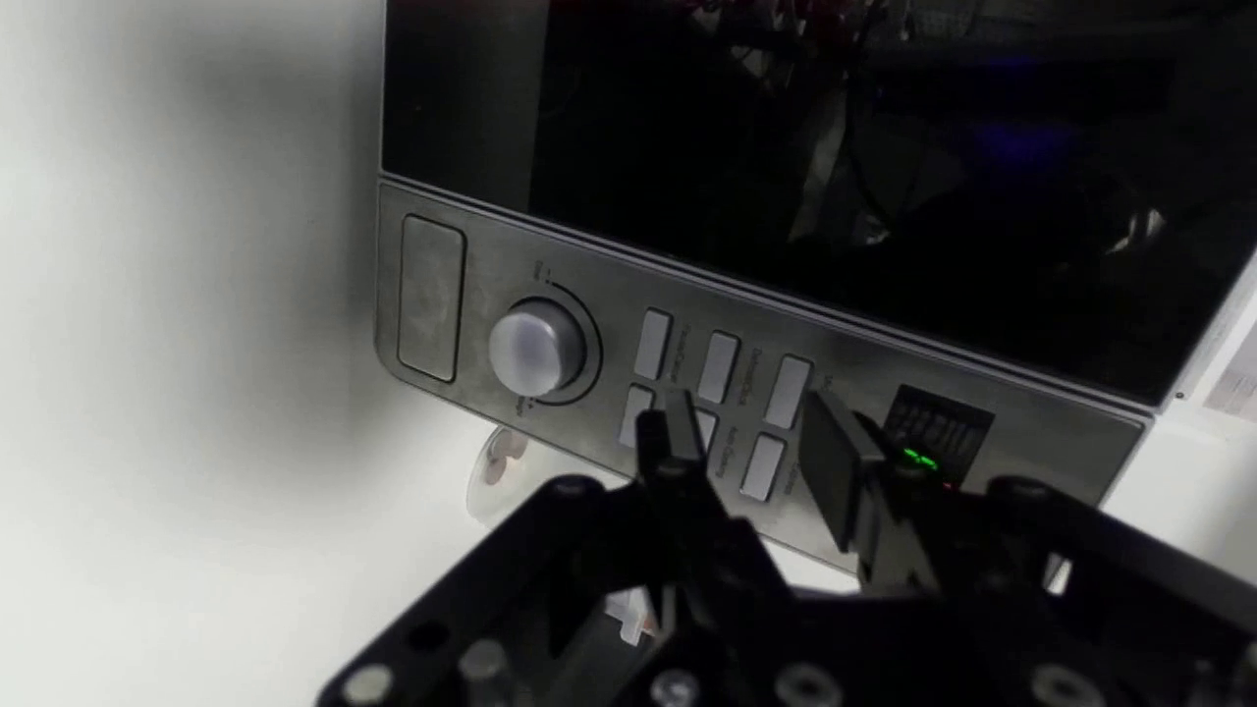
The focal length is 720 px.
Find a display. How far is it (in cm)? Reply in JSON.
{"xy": [939, 432], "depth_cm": 19.1}
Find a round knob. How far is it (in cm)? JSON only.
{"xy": [537, 347], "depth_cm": 22.9}
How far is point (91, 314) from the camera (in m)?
0.188
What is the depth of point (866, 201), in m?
0.182
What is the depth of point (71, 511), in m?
0.201
